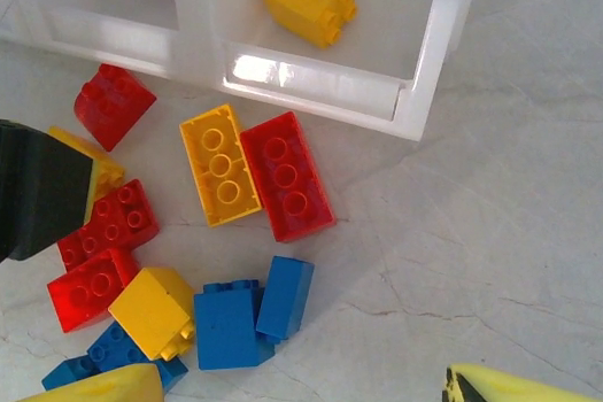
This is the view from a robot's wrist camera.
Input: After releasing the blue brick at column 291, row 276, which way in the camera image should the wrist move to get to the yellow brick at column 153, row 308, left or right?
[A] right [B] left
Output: B
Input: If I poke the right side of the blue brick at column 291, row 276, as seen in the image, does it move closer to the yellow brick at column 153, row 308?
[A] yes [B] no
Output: A
